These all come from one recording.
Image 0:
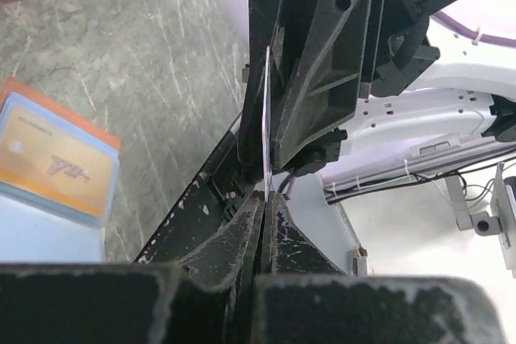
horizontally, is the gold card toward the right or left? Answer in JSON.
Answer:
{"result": "left"}
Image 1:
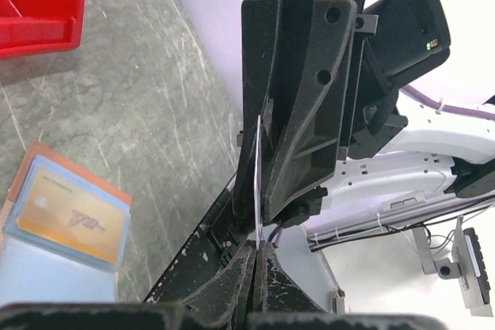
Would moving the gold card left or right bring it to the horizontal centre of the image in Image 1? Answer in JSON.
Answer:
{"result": "right"}
